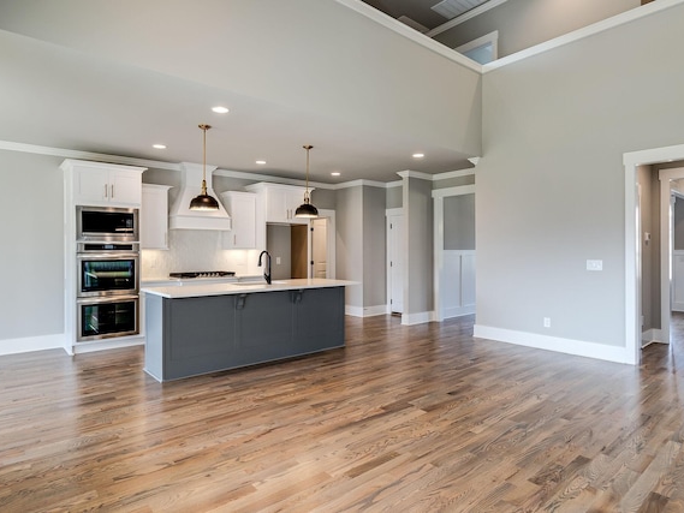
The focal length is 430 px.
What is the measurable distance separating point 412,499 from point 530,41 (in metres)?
7.09

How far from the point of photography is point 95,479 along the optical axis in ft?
7.91

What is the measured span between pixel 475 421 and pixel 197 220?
16.1ft

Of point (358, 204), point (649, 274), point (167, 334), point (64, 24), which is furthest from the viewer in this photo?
point (358, 204)

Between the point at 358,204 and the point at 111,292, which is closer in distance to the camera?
the point at 111,292

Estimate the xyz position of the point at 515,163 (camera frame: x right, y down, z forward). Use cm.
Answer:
(239, -128, 598)

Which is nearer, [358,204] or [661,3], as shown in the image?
[661,3]

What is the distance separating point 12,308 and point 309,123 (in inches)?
176

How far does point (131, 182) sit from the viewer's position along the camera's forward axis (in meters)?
5.73

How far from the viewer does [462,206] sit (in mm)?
8560

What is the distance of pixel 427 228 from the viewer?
789 cm

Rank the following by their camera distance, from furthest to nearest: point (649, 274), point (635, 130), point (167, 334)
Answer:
point (649, 274) > point (635, 130) > point (167, 334)

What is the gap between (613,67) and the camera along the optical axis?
5060 millimetres

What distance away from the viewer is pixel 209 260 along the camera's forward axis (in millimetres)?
7033

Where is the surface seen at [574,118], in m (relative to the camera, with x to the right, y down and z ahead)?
(2.89, -1.72, 5.40)

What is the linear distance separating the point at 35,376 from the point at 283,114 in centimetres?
373

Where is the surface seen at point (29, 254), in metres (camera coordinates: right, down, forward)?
(-4.07, -0.03, 5.49)

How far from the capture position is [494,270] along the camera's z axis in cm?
627

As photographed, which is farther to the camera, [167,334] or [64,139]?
[64,139]

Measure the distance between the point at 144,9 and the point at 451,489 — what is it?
3.89 metres

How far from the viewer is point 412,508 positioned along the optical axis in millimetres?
2174

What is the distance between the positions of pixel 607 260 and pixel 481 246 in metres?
1.68

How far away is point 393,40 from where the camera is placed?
15.9 feet
